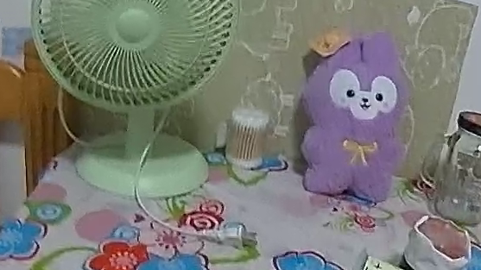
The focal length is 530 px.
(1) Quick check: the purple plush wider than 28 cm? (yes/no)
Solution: no
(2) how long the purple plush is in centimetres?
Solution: 21.2 cm
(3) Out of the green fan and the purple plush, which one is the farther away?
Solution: the purple plush
